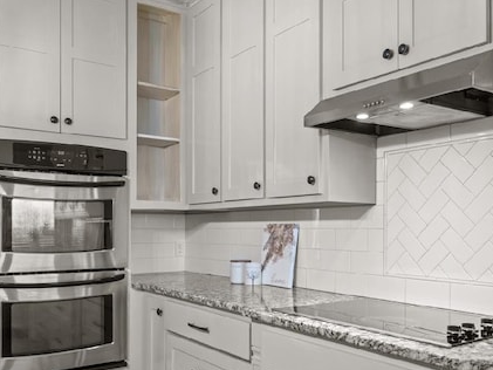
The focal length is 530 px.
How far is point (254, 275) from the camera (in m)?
2.951
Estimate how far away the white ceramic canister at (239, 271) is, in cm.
300.8
